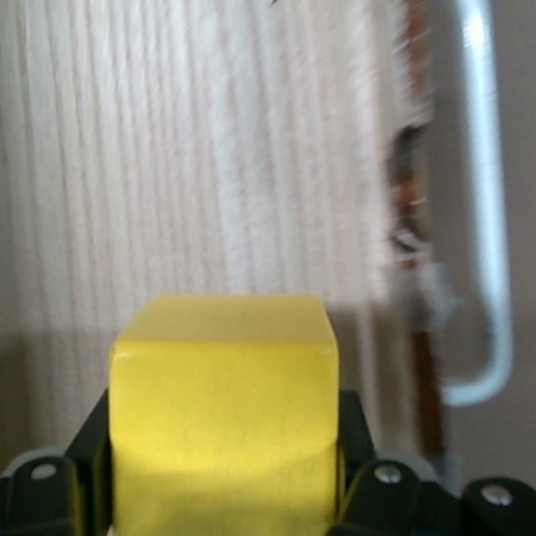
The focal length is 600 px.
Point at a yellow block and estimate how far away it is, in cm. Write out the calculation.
Location: (224, 381)
Edges: (109, 429), (337, 429)
Apparent size = 337 - 109 = 228 px
True size: about 5.2 cm
Distance = focal length * true size / apparent size = 600 * 5.2 / 228 = 13.7 cm
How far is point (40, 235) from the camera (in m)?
0.26
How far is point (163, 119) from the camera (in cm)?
25.6
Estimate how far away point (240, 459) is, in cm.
13.7
